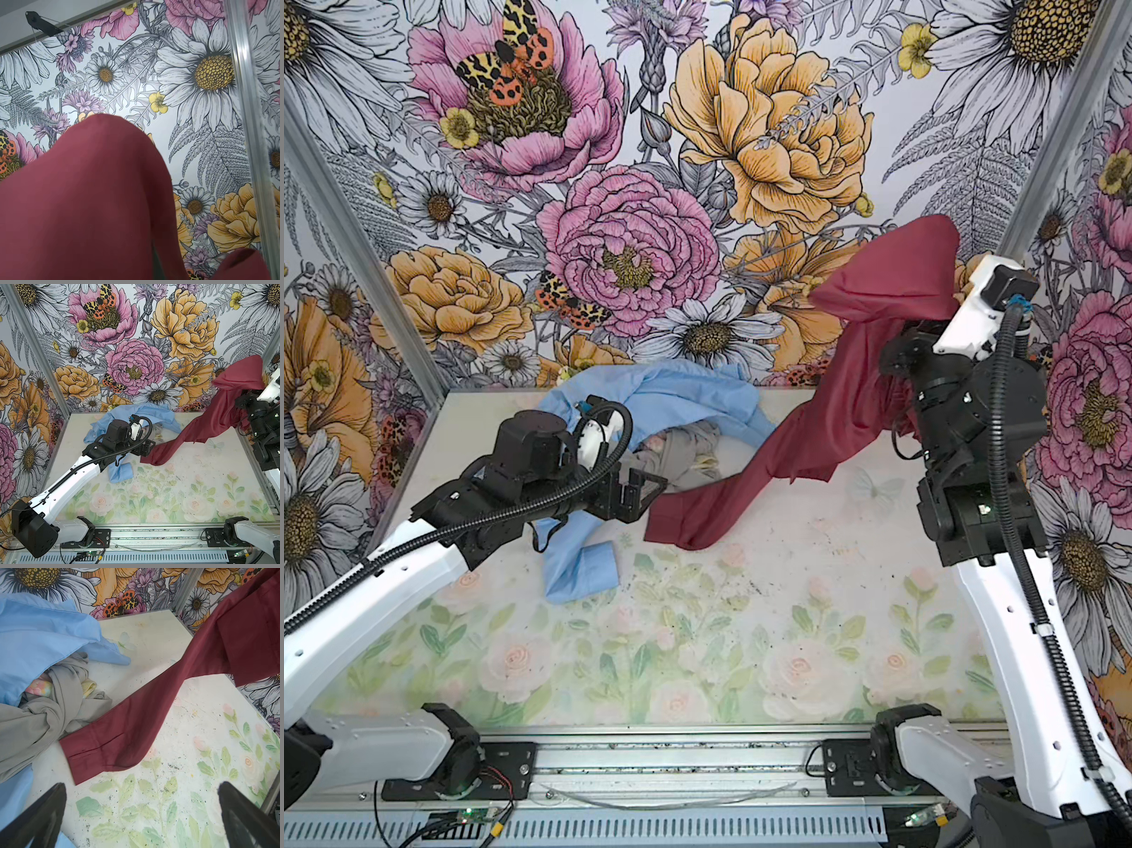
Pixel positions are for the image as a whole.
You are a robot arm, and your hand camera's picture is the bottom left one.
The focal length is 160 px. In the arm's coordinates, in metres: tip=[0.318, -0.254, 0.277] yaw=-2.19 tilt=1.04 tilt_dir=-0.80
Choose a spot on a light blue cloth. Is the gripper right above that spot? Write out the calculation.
Light blue cloth: at (21, 640)
Going straight down, the gripper lands at: (102, 803)
Offset right in the picture ≈ -0.181 m
Offset up in the picture ≈ 0.232 m
Picture right, in the arm's axes = (cos(yaw), sin(yaw)) = (cos(-2.19), sin(-2.19)) = (-0.580, -0.814)
Picture up, in the arm's axes = (-sin(yaw), cos(yaw)) = (0.814, -0.580)
Move = offset right · picture right + offset up · picture up = -0.181 · (-0.580, -0.814) + 0.232 · (0.814, -0.580) = (0.294, 0.013) m
New position = tip + move = (0.318, -0.254) + (0.294, 0.013) = (0.612, -0.241) m
Distance to move = √(0.294² + 0.013²) = 0.294 m
Lined up (within 0.02 m)? 0.294 ≥ 0.02, so no
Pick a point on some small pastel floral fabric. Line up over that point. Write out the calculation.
Small pastel floral fabric: at (38, 687)
Going straight down, the gripper lands at: (102, 803)
Offset right in the picture ≈ -0.150 m
Offset up in the picture ≈ 0.180 m
Picture right, in the arm's axes = (cos(yaw), sin(yaw)) = (cos(-2.19), sin(-2.19)) = (-0.580, -0.814)
Picture up, in the arm's axes = (-sin(yaw), cos(yaw)) = (0.814, -0.580)
Move = offset right · picture right + offset up · picture up = -0.150 · (-0.580, -0.814) + 0.180 · (0.814, -0.580) = (0.234, 0.018) m
New position = tip + move = (0.318, -0.254) + (0.234, 0.018) = (0.552, -0.236) m
Distance to move = √(0.234² + 0.018²) = 0.235 m
Lined up before moving (within 0.02 m)? 0.235 ≥ 0.02, so no
